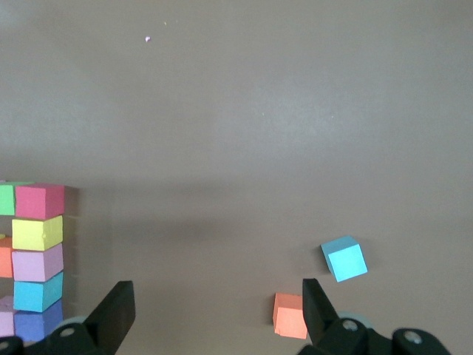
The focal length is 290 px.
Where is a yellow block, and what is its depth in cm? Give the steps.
Position in the image: (38, 236)
Edge pixels: (37, 220), (38, 250)
Size in pixels = √((38 − 37)² + (250 − 220)²) = 30 px
True size ≈ 5.9 cm
Depth = focal length × true size ÷ size in pixels = 290 × 5.9 ÷ 30 = 57.0 cm
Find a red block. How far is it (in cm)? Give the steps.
Position in the image: (40, 201)
Edge pixels: (40, 183), (40, 219)
Size in pixels = 219 − 183 = 36 px
True size ≈ 6.9 cm
Depth = focal length × true size ÷ size in pixels = 290 × 6.9 ÷ 36 = 55.6 cm
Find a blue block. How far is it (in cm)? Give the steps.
Position in the image: (342, 251)
Edge pixels: (337, 239), (351, 277)
Size in pixels = √((351 − 337)² + (277 − 239)²) = 40 px
True size ≈ 7.6 cm
Depth = focal length × true size ÷ size in pixels = 290 × 7.6 ÷ 40 = 55.1 cm
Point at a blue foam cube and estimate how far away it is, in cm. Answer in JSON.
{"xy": [33, 325], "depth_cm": 56.8}
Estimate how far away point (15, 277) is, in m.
0.562
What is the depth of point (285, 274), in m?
0.603
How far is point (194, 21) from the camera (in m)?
0.552
